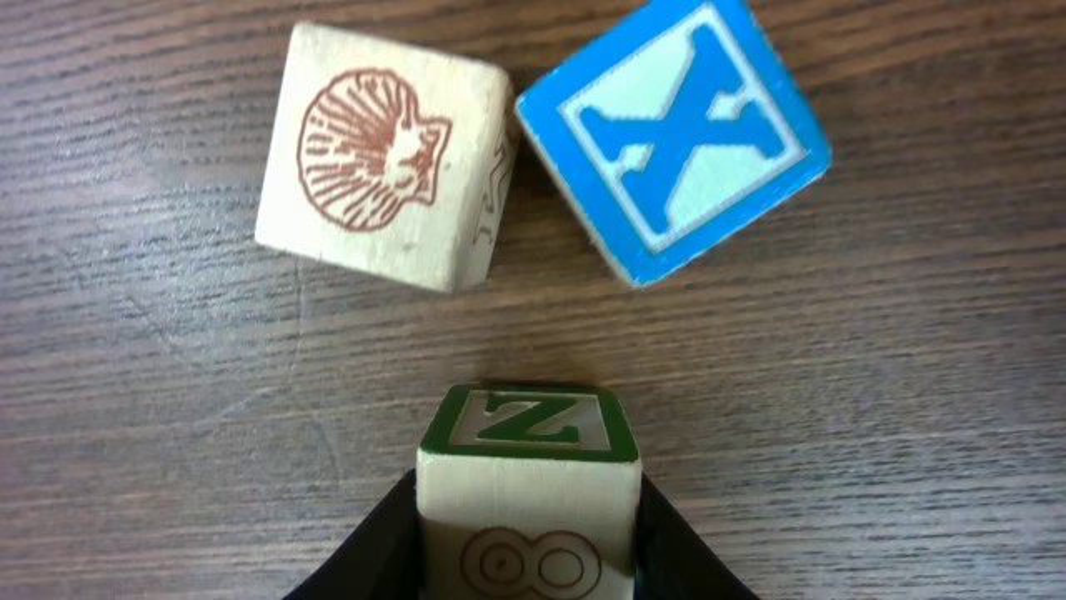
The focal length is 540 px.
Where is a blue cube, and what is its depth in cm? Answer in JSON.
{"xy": [678, 140], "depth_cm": 6.7}
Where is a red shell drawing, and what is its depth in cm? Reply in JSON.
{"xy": [372, 147], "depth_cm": 7.1}
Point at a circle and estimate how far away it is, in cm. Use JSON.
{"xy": [560, 567], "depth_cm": 7.7}
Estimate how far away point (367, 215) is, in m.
0.072
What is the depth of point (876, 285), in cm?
9.6
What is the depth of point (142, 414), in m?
0.111
